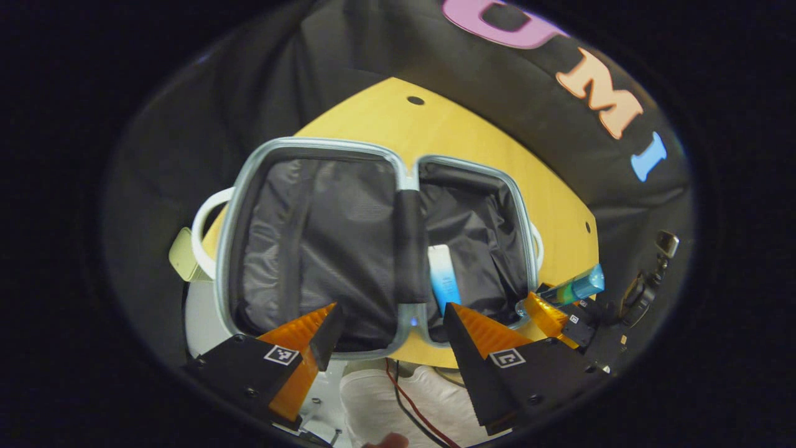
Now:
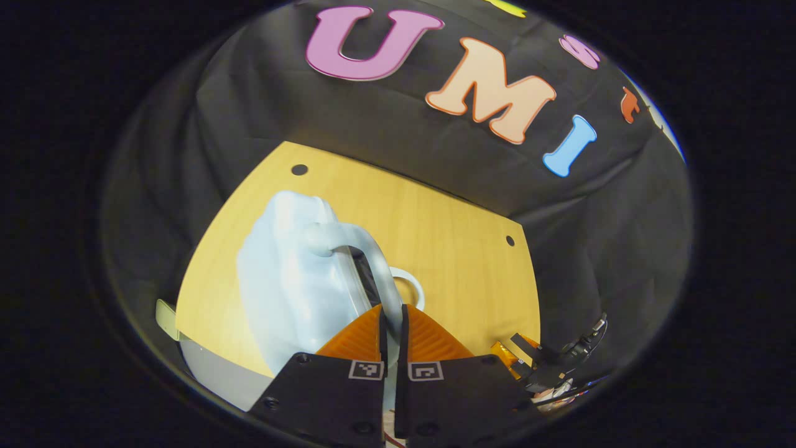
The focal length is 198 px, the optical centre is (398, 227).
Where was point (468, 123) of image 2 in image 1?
[584, 107]
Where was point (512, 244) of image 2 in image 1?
[589, 231]
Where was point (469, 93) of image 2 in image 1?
[588, 84]
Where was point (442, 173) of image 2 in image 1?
[550, 144]
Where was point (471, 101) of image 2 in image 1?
[589, 91]
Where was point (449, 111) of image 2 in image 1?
[572, 91]
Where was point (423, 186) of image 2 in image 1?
[528, 153]
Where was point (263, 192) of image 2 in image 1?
[381, 112]
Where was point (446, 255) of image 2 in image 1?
[548, 220]
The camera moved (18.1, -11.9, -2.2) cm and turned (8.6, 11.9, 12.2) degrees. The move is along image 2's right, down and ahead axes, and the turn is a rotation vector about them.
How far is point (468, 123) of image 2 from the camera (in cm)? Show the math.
In image 1: (584, 107)
Lens distortion: too large to triangulate
Estimated depth ≈ 43.9 cm
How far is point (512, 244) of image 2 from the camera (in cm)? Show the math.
In image 1: (589, 231)
Lens distortion: too large to triangulate
Estimated depth ≈ 71.2 cm
